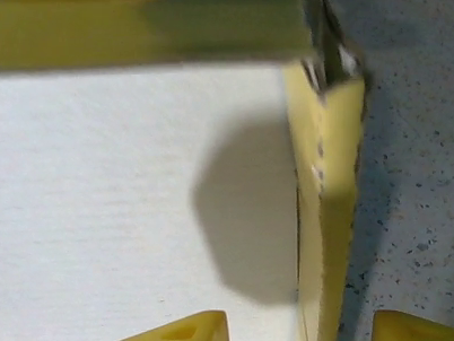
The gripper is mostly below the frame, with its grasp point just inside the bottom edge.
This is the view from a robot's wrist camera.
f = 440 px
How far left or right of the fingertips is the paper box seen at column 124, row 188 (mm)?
left by 40 millimeters
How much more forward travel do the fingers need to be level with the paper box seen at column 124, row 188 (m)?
0.021 meters
